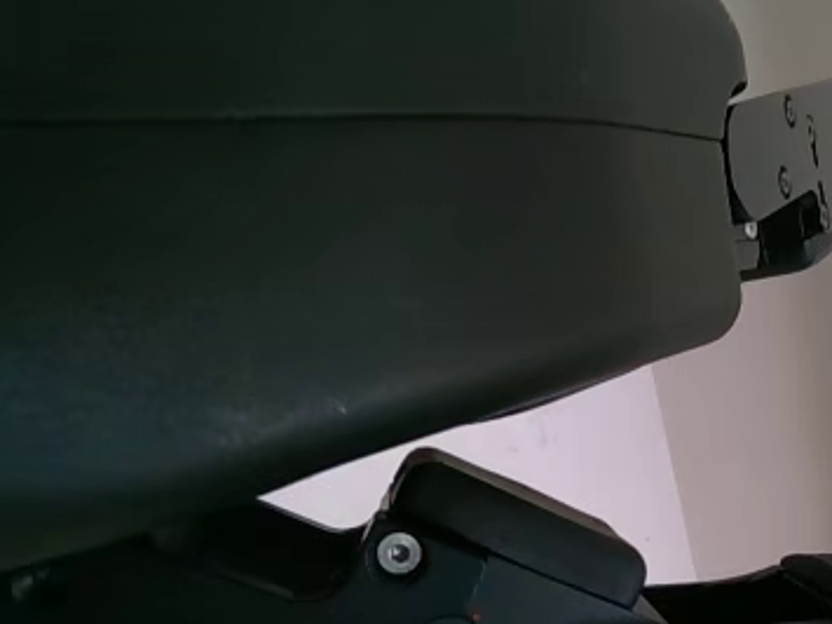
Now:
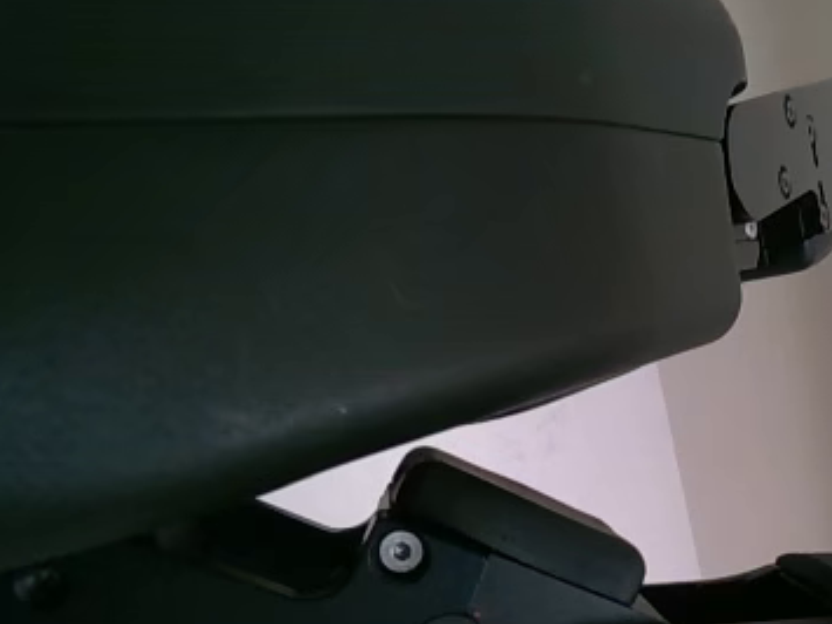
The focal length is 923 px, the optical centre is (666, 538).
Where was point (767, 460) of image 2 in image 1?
[761, 456]
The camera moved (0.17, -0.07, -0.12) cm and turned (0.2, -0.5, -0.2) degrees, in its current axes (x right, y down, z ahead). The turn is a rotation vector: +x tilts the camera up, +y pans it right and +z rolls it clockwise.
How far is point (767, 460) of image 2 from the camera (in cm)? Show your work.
In image 1: (761, 456)
Lens distortion: small
Without the rotation = (761, 456) rotated by (-0.2, 0.5, 0.2) degrees = (769, 460)
Shift in x = 769 - 767 = 2 px, too small to triangulate
Estimated depth ~ 63.8 cm
